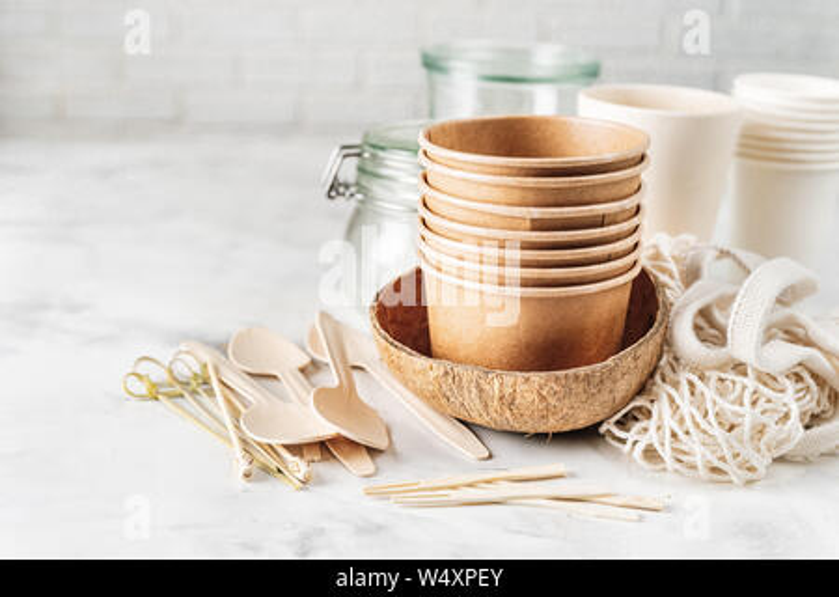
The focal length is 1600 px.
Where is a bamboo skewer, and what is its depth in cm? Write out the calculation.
Position in the image: (517, 495)
Endpoints: (368, 487), (662, 502)
Span in the image = √((662 − 368)² + (502 − 487)²) = 294 px
Real span ≈ 11.6 cm
Depth = focal length × real span / span in the image = 1600 × 11.6 / 294 = 63.1 cm
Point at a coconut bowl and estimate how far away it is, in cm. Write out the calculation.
Position in the image: (519, 388)
Endpoints: (381, 355), (649, 374)
Span in the image = √((649 − 381)² + (374 − 355)²) = 269 px
Real span ≈ 10.8 cm
Depth = focal length × real span / span in the image = 1600 × 10.8 / 269 = 64.2 cm
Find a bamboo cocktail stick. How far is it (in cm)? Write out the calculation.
Position in the image: (470, 480)
Endpoints: (364, 491), (565, 471)
Span in the image = √((565 − 364)² + (491 − 471)²) = 202 px
Real span ≈ 8.1 cm
Depth = focal length × real span / span in the image = 1600 × 8.1 / 202 = 64.2 cm
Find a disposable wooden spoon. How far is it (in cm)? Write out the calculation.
Position in the image: (394, 387)
Endpoints: (312, 327), (487, 458)
Span in the image = √((487 − 312)² + (458 − 327)²) = 219 px
Real span ≈ 9.3 cm
Depth = focal length × real span / span in the image = 1600 × 9.3 / 219 = 67.9 cm
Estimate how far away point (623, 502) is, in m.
0.623
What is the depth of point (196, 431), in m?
0.674
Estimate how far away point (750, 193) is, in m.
0.821
